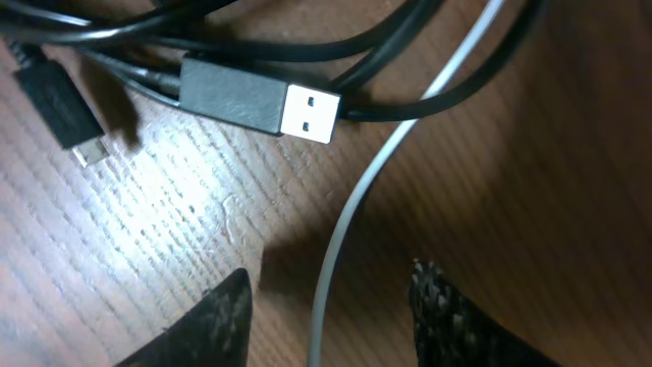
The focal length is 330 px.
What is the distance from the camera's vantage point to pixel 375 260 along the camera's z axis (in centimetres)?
10.2

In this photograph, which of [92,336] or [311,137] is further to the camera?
[92,336]

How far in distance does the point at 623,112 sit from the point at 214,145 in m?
0.115

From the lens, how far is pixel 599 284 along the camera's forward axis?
0.331 ft

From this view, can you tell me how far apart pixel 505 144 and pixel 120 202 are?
116mm

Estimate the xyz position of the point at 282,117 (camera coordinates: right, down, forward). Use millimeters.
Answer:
(-10, -16, 81)

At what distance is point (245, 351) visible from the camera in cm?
10.1

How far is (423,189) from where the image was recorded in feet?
0.318

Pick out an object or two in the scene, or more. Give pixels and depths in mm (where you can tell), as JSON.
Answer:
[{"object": "black USB plug", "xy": [259, 100], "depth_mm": 81}, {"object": "white cable", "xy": [345, 217]}]

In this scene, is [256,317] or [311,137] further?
[256,317]

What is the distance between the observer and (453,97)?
8.8 cm

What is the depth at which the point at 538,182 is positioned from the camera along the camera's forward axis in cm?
9.5

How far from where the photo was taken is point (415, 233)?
0.328ft

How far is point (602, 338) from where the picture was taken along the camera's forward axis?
0.343 feet

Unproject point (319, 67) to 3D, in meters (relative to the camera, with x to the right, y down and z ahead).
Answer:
(-0.001, -0.031, 0.091)

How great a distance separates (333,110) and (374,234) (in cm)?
4.2

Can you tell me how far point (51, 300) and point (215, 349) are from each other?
0.074 metres
